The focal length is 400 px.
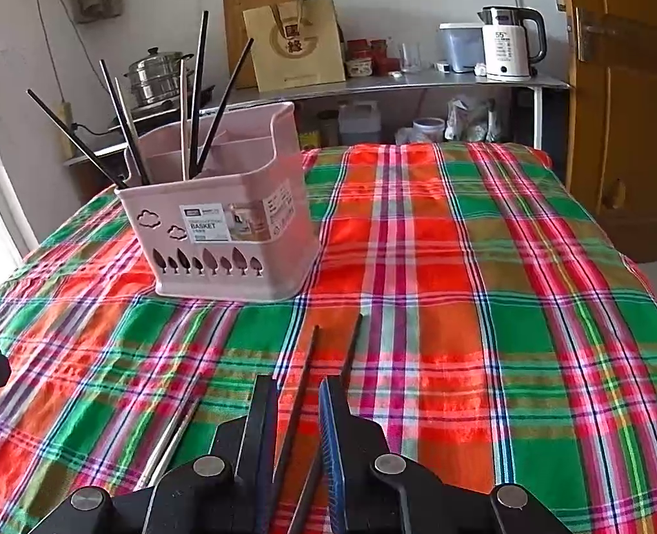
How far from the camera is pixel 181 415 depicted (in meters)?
0.229

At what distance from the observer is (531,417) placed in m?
0.192

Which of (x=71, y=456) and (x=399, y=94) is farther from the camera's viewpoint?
(x=399, y=94)

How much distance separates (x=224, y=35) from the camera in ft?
4.727

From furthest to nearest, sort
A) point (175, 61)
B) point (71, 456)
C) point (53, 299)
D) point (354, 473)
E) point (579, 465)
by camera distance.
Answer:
point (175, 61) → point (53, 299) → point (71, 456) → point (579, 465) → point (354, 473)

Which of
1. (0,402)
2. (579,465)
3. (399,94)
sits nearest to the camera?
(579,465)

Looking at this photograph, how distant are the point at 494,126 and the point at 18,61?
183.4cm

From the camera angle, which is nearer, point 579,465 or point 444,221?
point 579,465

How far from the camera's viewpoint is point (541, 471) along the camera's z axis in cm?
16.4

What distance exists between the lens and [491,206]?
1.317 feet

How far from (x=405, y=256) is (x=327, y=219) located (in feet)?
0.364

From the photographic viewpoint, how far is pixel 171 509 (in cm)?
5.8

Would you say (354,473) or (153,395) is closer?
(354,473)

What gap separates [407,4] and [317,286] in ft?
4.824

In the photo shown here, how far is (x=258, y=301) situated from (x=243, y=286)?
0.057 feet

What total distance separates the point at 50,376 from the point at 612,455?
41.1 centimetres

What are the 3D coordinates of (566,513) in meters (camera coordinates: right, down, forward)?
(0.121, 0.117, 0.141)

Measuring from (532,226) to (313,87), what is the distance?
3.507ft

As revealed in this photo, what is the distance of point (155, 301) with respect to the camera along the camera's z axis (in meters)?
0.334

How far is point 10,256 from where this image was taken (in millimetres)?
1211

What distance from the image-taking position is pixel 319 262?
35.1cm

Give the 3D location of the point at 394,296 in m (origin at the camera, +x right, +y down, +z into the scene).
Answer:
(0.050, 0.021, 0.296)

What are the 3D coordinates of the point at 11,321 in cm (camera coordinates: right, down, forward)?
(-36.3, 5.8, 34.7)
